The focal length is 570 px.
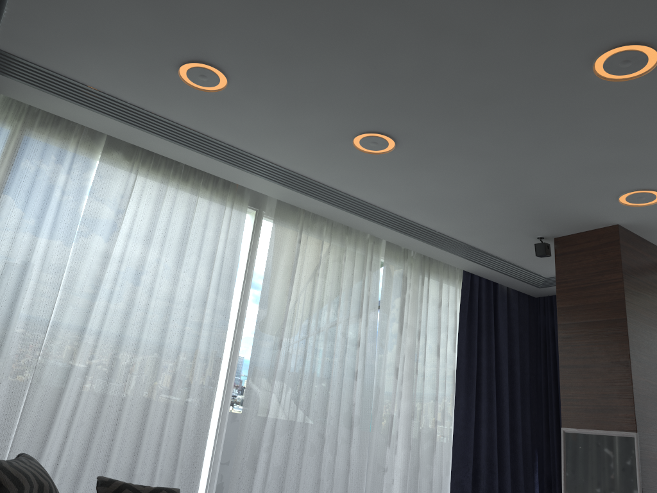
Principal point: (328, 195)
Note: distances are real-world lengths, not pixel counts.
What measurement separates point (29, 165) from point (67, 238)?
1.63 feet

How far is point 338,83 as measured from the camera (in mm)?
2790

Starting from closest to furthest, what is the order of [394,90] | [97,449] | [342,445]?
1. [394,90]
2. [97,449]
3. [342,445]

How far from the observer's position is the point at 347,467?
4058 mm

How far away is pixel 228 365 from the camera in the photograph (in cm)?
389

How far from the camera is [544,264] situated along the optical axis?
16.1 ft

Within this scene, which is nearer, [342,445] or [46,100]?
[46,100]

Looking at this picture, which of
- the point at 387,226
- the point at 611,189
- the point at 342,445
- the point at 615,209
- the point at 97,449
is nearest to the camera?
the point at 97,449

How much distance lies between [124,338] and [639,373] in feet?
10.6

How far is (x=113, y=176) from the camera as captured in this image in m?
3.67

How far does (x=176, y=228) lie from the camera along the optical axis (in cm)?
387

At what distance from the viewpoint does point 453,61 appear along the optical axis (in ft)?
8.30

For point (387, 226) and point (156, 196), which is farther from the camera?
point (387, 226)

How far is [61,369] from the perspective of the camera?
3.20m

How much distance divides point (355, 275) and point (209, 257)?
4.21 feet

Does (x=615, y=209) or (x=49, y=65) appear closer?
(x=49, y=65)

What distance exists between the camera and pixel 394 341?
15.2ft

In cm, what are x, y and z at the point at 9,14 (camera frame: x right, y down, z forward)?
(-146, -83, 259)

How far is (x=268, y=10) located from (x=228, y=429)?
284 cm

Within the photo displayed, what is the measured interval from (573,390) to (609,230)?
113 centimetres

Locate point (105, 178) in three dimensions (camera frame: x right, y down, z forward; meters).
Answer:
(-1.43, -0.11, 3.63)

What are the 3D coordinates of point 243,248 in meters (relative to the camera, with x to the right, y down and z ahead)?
(-0.63, 0.39, 4.22)

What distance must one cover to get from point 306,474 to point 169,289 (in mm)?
1608
